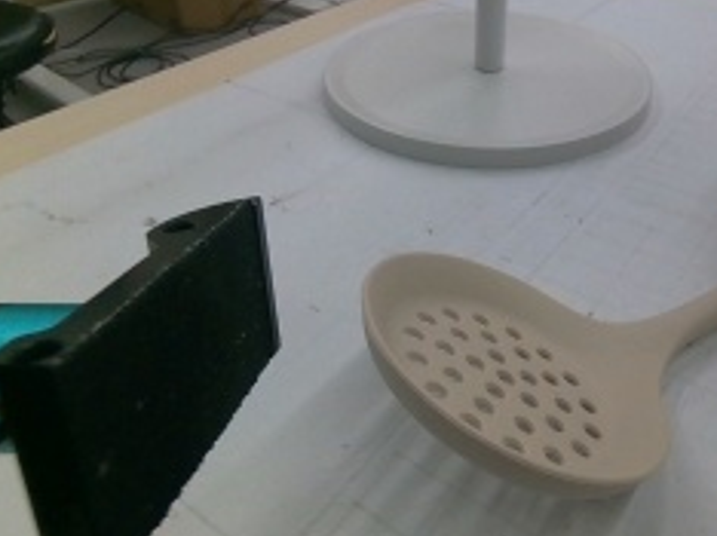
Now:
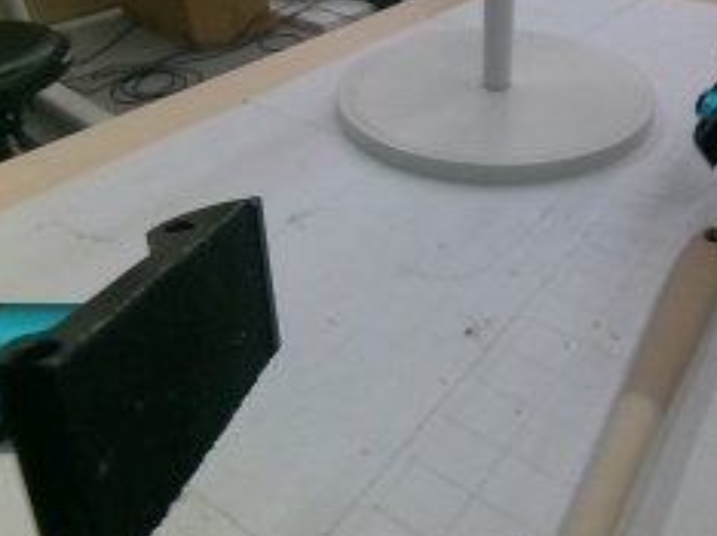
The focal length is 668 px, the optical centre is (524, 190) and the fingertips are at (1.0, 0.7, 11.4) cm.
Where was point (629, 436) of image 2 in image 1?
[624, 432]
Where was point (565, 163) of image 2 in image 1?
[558, 148]
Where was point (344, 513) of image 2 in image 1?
[322, 510]
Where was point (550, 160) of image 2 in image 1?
[542, 144]
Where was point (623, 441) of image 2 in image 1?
[618, 438]
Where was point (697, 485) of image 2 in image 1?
[696, 483]
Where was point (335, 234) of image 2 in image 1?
[319, 217]
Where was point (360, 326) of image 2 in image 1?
[344, 313]
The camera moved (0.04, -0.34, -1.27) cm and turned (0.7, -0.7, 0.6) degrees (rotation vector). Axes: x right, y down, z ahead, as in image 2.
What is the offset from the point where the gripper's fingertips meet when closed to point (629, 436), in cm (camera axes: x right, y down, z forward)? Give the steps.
Match in image 1: (624, 432)
Lens distortion: small
Without the rotation = (624, 432) rotated by (-0.7, 0.7, -0.6) degrees = (635, 441)
Shift in x = 635 - 629 = 6 px, too small to triangulate
Depth ≈ 22.5 cm
Right of the camera = (x - centre x) × depth / focal length = (629 - 524) × 22.5 / 668 = 3.5 cm
Down from the camera = (y - centre y) × depth / focal length = (436 - 190) × 22.5 / 668 = 8.3 cm
From the fingertips = (right, down, depth) - fingertips = (3.5, 8.3, 22.5) - (1.0, 0.7, 11.4) = (2.5, 7.6, 11.1) cm
Between the fingers? no
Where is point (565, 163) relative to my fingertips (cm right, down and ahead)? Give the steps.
Match in image 1: (558, 148)
Lens distortion: small
Without the rotation = (558, 148) rotated by (-0.7, 0.7, -0.6) degrees = (566, 156)
Shift in y = 156 - 163 = -7 px, too small to triangulate
Depth ≈ 37.0 cm
Right of the camera = (x - centre x) × depth / focal length = (565 - 524) × 37.0 / 668 = 2.3 cm
Down from the camera = (y - centre y) × depth / focal length = (163 - 190) × 37.0 / 668 = -1.5 cm
From the fingertips = (right, down, depth) - fingertips = (2.3, -1.5, 37.0) - (1.0, 0.7, 11.4) = (1.3, -2.2, 25.6) cm
Between the fingers? no
